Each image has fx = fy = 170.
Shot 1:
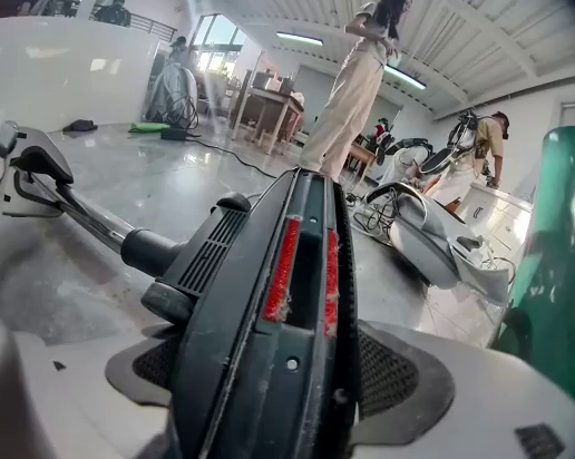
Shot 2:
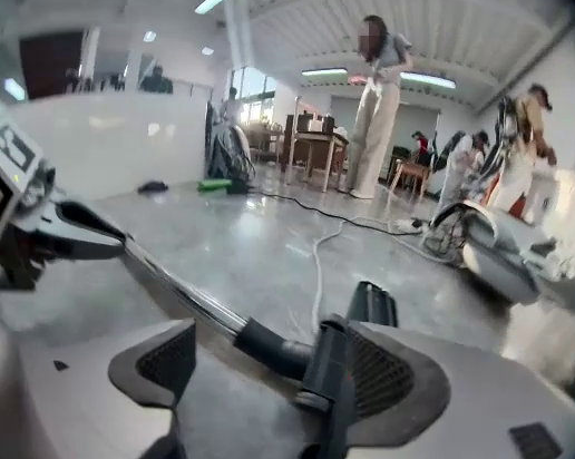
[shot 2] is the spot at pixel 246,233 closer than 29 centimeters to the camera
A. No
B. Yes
A
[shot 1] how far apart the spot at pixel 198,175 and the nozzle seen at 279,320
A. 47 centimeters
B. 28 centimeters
A
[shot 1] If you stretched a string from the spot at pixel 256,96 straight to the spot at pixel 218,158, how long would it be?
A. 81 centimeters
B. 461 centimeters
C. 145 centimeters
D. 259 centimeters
A
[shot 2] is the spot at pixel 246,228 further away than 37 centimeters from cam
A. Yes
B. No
A
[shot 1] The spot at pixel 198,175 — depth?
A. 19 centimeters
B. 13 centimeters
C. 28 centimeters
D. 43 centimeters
D
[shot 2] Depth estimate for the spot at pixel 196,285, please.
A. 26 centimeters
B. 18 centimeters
A
